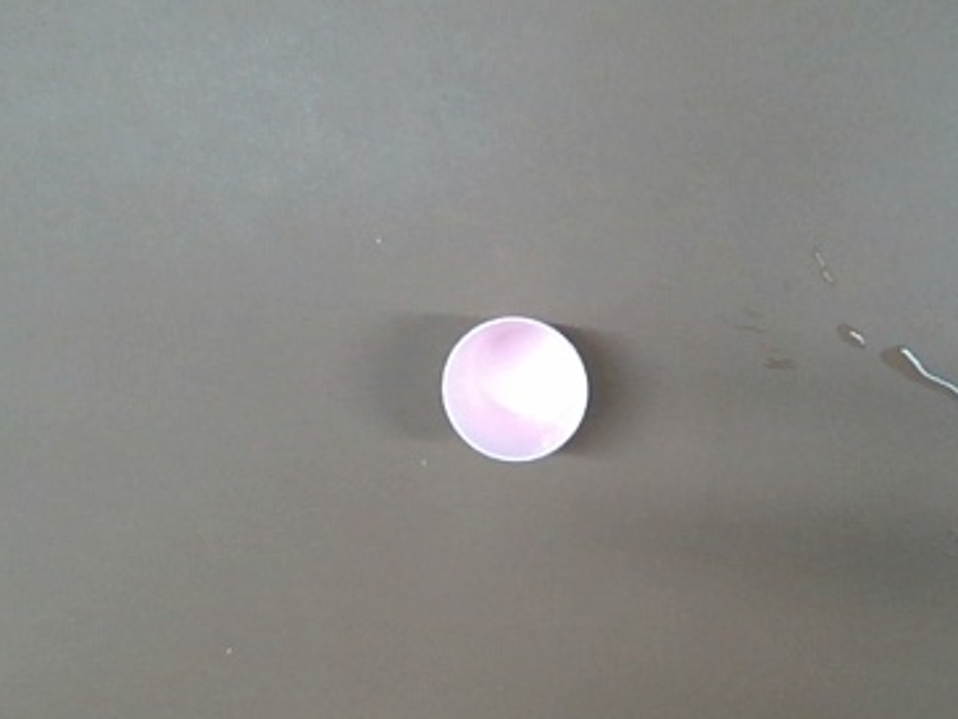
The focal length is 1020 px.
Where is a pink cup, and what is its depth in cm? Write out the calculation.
Location: (511, 388)
Opposite edges: (443, 388), (588, 388)
Size in pixels = 588 - 443 = 145 px
Real size ≈ 8.5 cm
Depth = focal length × real size / size in pixels = 1020 × 8.5 / 145 = 59.8 cm
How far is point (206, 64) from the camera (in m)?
0.604
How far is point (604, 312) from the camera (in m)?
0.614
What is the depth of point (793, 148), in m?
0.587
